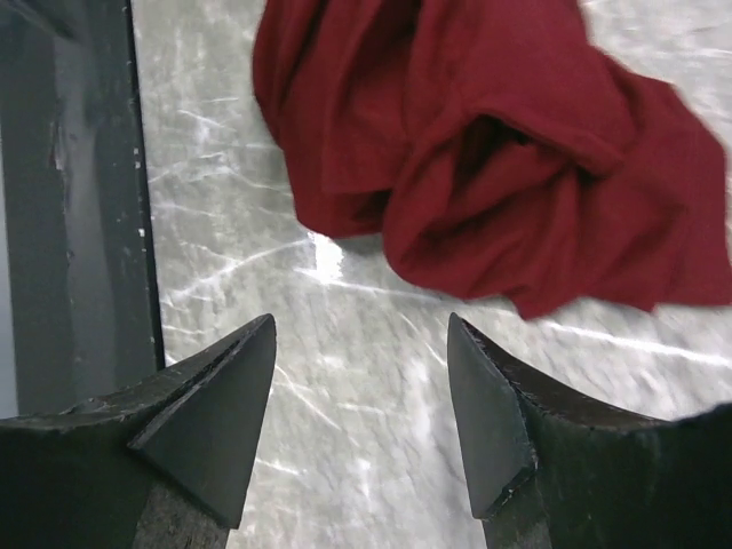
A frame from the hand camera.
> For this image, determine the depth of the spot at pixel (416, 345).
283 mm.
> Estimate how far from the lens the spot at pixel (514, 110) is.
209 mm.
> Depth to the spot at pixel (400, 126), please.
223 mm.
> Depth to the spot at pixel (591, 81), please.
235 mm.
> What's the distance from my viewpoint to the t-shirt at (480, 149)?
232 mm.
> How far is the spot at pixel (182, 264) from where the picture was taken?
321 mm.
